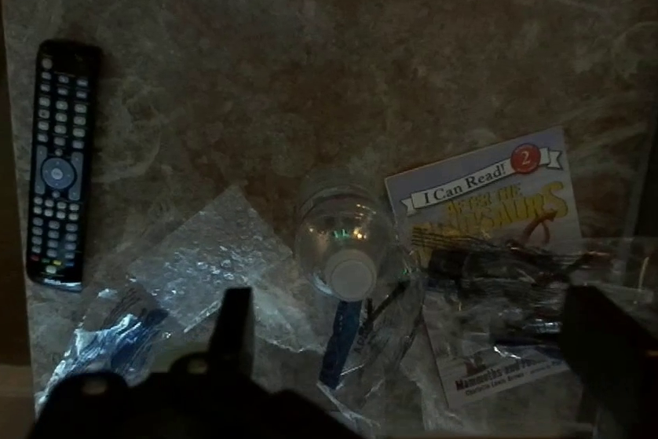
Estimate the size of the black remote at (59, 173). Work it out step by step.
True size ≈ 20.9 cm
Opposite edges: (50, 285), (70, 42)
Size in the image = √((70 - 50)² + (285 - 42)²) = 244 px
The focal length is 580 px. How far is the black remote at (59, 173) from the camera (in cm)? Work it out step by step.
Depth = focal length × true size / size in the image = 580 × 20.9 / 244 = 49.7 cm
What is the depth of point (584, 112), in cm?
48.3
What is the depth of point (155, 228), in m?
0.516
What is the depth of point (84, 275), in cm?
53.1
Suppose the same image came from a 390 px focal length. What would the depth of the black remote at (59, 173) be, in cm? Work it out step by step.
Depth = focal length × true size / size in the image = 390 × 20.9 / 244 = 33.4 cm
